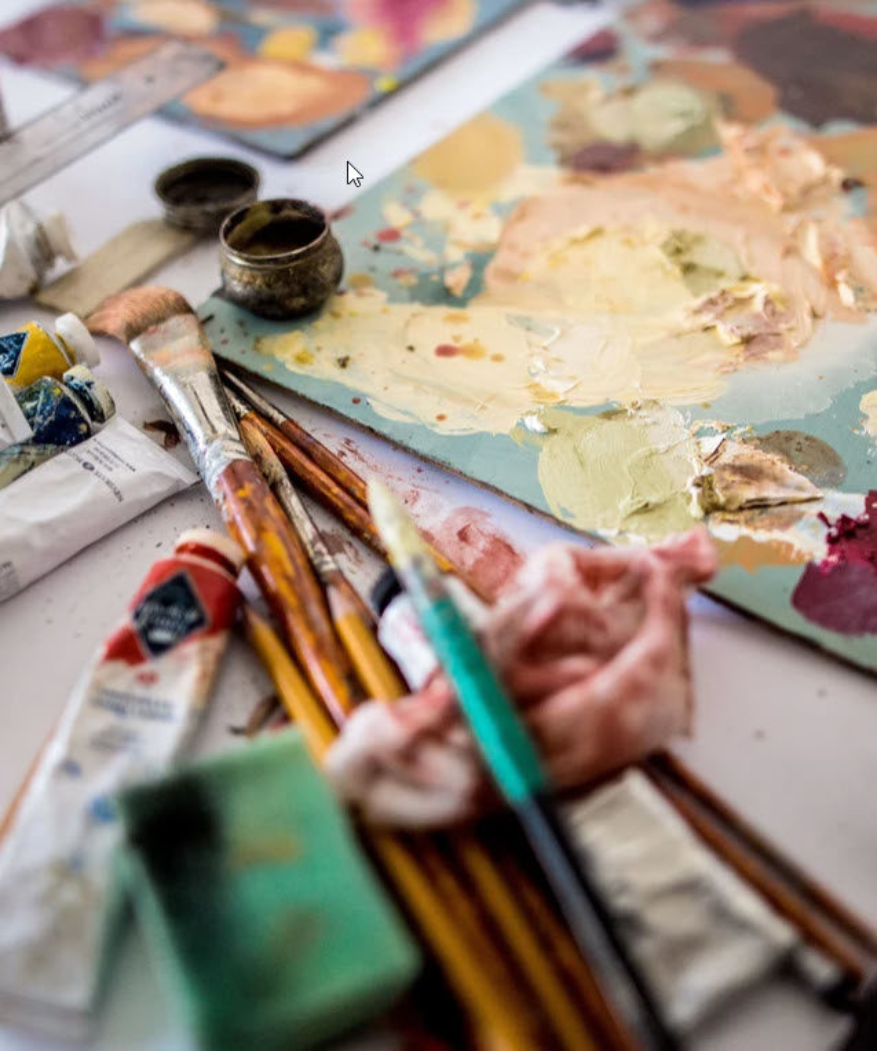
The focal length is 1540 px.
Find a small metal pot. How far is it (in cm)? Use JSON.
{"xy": [280, 257], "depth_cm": 46.2}
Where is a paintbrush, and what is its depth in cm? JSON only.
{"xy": [461, 839], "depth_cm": 33.2}
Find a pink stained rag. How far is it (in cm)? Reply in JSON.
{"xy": [552, 673], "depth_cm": 34.6}
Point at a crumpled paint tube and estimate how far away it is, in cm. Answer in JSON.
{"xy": [625, 856], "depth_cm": 32.3}
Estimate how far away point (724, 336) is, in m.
0.46
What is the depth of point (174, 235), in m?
0.53
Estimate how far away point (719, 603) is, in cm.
39.0
